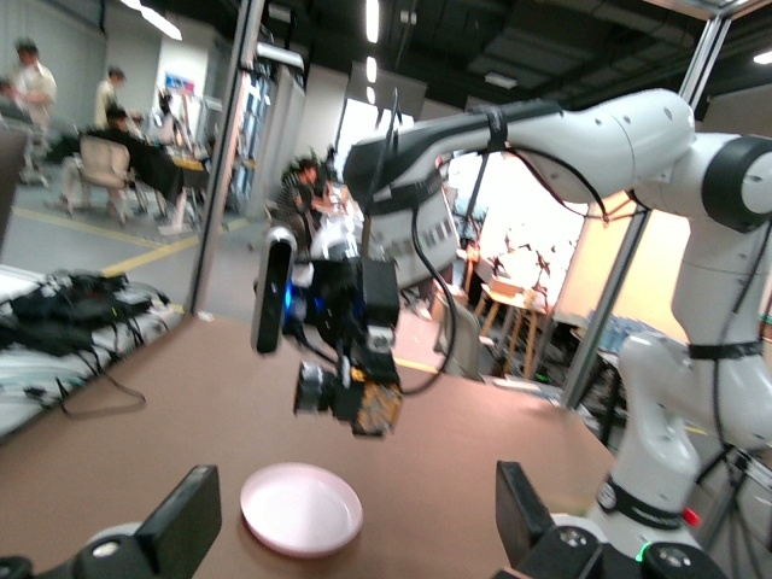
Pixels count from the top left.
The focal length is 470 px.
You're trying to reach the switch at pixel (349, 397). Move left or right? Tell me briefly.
Left.
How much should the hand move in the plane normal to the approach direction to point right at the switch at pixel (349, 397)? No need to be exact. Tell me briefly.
Move 0.03 m to the left and 0.05 m down.
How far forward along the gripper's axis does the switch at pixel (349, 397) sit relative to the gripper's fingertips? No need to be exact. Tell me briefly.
0.25 m.
